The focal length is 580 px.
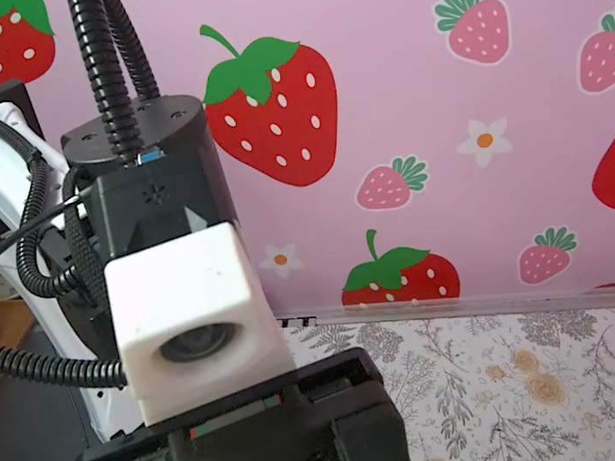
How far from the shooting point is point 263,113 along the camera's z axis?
0.704 meters

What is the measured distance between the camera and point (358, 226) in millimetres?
792

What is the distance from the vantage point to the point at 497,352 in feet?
2.401

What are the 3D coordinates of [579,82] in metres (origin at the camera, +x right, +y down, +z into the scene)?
(0.301, -0.155, 0.663)

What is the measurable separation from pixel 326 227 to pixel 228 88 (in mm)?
223

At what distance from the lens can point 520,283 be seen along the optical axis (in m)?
0.835

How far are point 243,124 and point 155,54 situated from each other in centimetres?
13.0

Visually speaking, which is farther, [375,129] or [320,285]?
[320,285]

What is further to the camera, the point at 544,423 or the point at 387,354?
the point at 387,354

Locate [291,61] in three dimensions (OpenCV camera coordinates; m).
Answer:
(-0.021, -0.182, 0.663)

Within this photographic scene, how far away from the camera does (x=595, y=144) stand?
0.707 metres

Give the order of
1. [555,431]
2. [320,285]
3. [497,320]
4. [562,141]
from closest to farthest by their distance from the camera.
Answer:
[555,431] < [562,141] < [497,320] < [320,285]

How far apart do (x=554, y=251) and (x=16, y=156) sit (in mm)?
677

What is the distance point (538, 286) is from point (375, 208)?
0.261 metres

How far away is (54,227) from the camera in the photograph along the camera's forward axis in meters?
0.347

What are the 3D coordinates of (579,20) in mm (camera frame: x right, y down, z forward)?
(285, -208, 624)

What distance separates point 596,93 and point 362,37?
271 mm

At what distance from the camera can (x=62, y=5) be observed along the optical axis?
0.640 metres

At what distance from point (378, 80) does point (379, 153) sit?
92 millimetres

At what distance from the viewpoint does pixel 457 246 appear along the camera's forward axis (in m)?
0.804

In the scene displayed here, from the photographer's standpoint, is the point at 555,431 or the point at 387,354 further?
the point at 387,354

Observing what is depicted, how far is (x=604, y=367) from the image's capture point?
2.276ft

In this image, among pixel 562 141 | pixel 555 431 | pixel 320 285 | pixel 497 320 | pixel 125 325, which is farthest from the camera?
pixel 320 285
